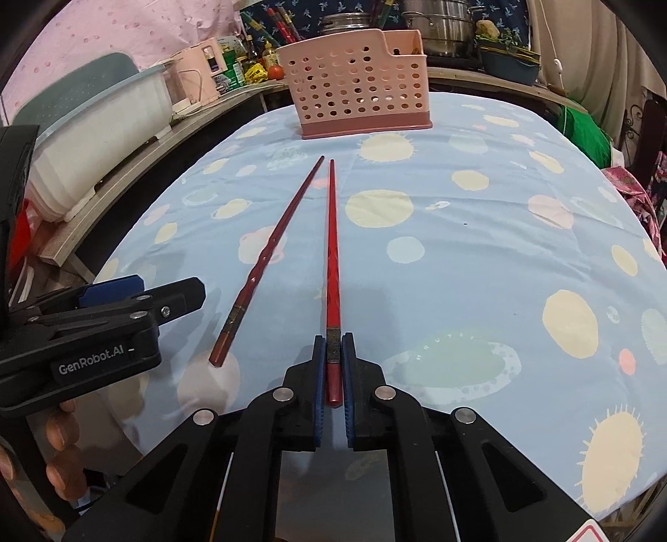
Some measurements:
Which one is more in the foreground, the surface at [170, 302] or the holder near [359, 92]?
the surface at [170, 302]
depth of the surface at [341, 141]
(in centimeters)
around 28.9 centimeters
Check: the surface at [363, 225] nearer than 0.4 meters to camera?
yes
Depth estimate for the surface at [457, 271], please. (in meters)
around 0.142 meters
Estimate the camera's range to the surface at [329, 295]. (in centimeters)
around 14.4 centimeters
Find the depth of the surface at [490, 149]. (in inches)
around 8.9 inches
